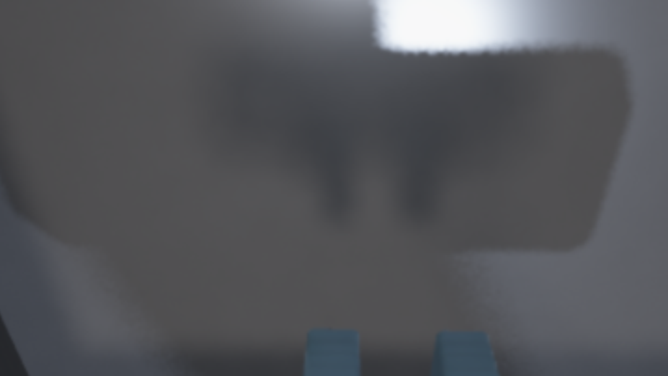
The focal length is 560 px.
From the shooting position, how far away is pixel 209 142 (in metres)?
0.120

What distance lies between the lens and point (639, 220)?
0.129 metres

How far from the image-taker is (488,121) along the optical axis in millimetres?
117

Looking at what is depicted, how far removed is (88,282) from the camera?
142 mm

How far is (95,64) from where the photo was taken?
11.2 centimetres

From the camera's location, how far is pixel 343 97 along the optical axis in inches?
4.51

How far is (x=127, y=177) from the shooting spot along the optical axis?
0.412 ft

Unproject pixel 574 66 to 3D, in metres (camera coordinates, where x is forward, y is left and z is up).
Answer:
(0.110, -0.047, 0.024)

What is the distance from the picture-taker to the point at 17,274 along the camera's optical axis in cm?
14.1
